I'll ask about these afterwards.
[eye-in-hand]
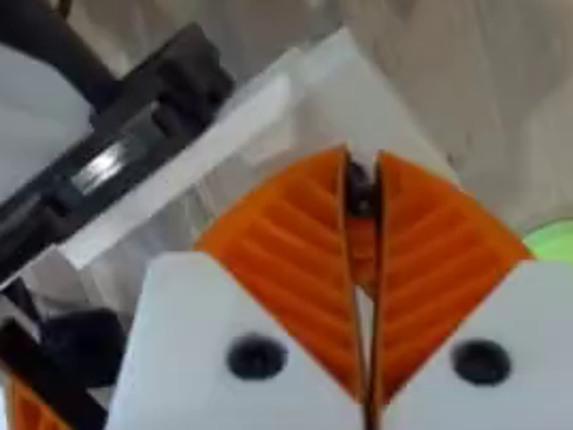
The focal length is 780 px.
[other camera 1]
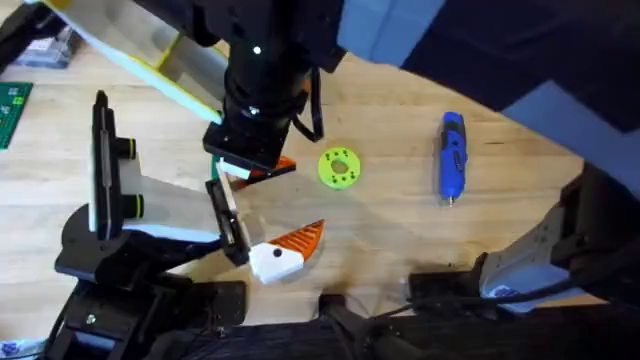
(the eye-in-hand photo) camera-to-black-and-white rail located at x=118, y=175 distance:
18.7 centimeters
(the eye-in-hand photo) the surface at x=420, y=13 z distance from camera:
36.2 centimeters
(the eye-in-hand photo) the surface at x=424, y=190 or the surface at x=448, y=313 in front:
the surface at x=448, y=313
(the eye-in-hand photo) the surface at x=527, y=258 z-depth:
16.1 centimeters
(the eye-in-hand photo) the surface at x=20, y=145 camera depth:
17.6 centimeters
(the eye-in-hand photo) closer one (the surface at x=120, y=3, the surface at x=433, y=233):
the surface at x=433, y=233
